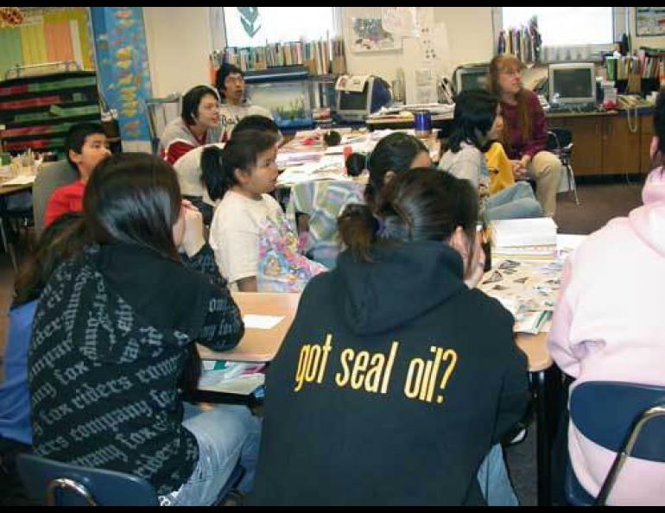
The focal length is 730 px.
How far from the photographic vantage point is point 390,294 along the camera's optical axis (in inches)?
48.8

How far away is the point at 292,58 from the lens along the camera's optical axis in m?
6.99

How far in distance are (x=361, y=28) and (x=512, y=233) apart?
16.2ft

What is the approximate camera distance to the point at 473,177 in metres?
3.21

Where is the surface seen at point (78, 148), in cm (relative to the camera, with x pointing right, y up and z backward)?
(-128, 54, -369)

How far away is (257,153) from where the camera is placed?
2.72 m

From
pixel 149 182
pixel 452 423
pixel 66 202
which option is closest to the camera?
pixel 452 423

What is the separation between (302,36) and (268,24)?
378 mm

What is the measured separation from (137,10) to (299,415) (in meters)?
6.60

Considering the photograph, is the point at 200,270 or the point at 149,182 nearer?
the point at 149,182

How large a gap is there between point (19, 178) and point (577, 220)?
13.4 ft

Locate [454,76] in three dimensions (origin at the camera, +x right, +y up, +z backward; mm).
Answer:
(1075, 1584, -6457)

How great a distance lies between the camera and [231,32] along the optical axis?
23.7 feet

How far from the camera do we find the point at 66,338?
1449 millimetres

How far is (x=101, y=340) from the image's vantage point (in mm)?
1427

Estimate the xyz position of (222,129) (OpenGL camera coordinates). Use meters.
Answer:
(-0.78, 0.89, -5.17)

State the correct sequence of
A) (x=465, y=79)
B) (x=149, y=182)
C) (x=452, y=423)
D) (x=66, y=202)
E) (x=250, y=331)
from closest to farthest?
(x=452, y=423) < (x=149, y=182) < (x=250, y=331) < (x=66, y=202) < (x=465, y=79)

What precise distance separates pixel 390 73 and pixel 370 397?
20.0 ft

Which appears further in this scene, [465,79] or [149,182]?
[465,79]

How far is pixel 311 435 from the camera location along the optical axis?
4.08ft

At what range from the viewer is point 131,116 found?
23.4ft

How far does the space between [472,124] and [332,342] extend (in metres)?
2.38
